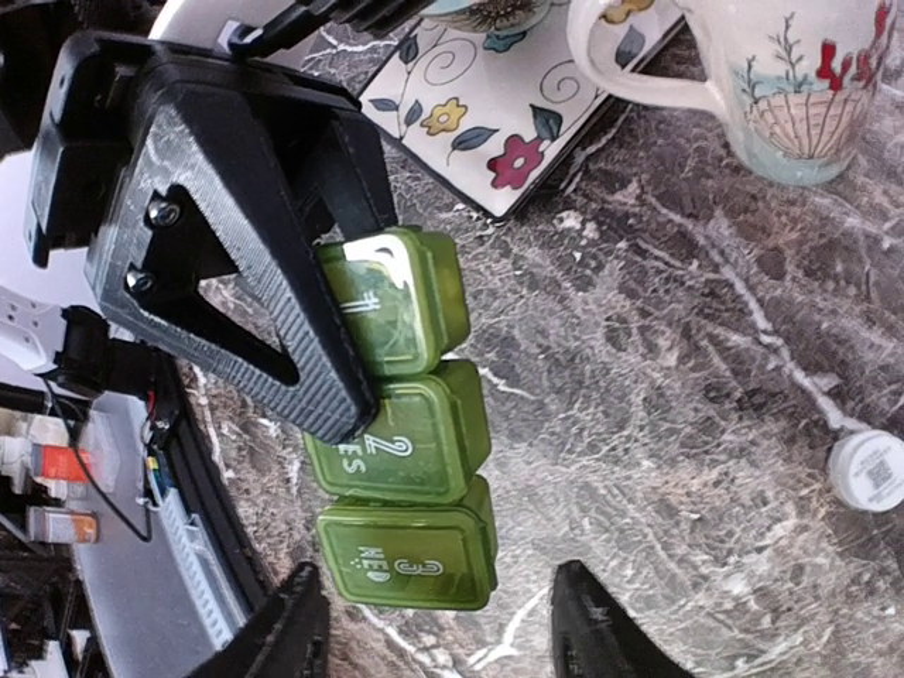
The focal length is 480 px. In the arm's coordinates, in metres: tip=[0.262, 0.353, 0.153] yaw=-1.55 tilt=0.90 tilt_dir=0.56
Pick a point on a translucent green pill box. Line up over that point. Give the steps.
Translucent green pill box: at (400, 557)
Spot straight below the gripper: (457, 579)
Error right in the image ≈ -0.012 m
Error up in the image ≈ 0.004 m
Image right, in the arm's axes = (cos(yaw), sin(yaw)) = (cos(-1.55), sin(-1.55)) = (0.021, -1.000)
Image up, in the arm's axes = (-sin(yaw), cos(yaw)) = (1.000, 0.021)
Move = error right · image right + error up · image up = -0.012 · (0.021, -1.000) + 0.004 · (1.000, 0.021) = (0.004, 0.012) m
Goal = tip + move = (0.262, 0.353) + (0.004, 0.012) = (0.266, 0.365) m
Length of the move = √(0.004² + 0.012²) = 0.013 m
Already lined up (within 0.02 m)? 0.013 < 0.02, so yes
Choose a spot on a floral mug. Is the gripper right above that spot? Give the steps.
Floral mug: at (793, 64)
Spot straight below the gripper: (457, 579)
Error right in the image ≈ 0.110 m
Error up in the image ≈ 0.139 m
Image right, in the arm's axes = (cos(yaw), sin(yaw)) = (cos(-1.55), sin(-1.55)) = (0.021, -1.000)
Image up, in the arm's axes = (-sin(yaw), cos(yaw)) = (1.000, 0.021)
Move = error right · image right + error up · image up = 0.110 · (0.021, -1.000) + 0.139 · (1.000, 0.021) = (0.141, -0.107) m
Goal = tip + move = (0.262, 0.353) + (0.141, -0.107) = (0.403, 0.246) m
Length of the move = √(0.141² + (-0.107)²) = 0.177 m
Lined up (within 0.02 m)? 0.177 ≥ 0.02, so no
